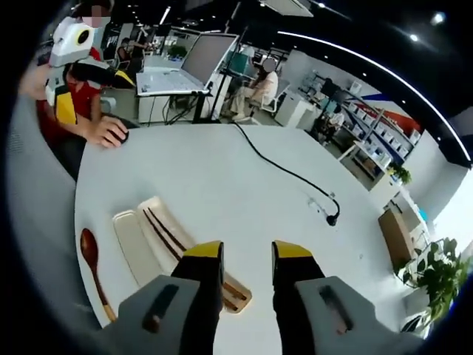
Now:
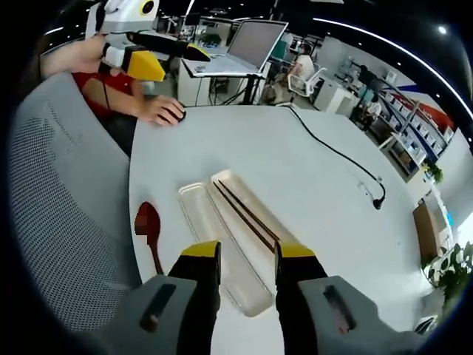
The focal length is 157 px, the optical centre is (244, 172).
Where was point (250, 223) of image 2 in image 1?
[177, 252]
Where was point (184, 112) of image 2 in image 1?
[127, 134]
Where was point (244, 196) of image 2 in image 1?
[172, 225]
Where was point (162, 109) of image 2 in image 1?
[107, 131]
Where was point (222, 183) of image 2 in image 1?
[151, 211]
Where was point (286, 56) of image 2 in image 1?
[247, 70]
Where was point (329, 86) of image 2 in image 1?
[291, 100]
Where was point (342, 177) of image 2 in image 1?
[289, 196]
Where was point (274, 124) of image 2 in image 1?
[217, 144]
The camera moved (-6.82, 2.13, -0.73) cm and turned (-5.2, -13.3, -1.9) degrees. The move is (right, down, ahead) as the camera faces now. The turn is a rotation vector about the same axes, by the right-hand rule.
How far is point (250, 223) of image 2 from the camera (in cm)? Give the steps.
Same point in image 1: (177, 252)
Lens distortion: too large to triangulate
Depth by eye ≈ 25.1 cm
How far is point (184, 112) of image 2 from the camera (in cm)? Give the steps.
Same point in image 1: (127, 134)
Lens distortion: too large to triangulate
Depth by eye ≈ 40.4 cm
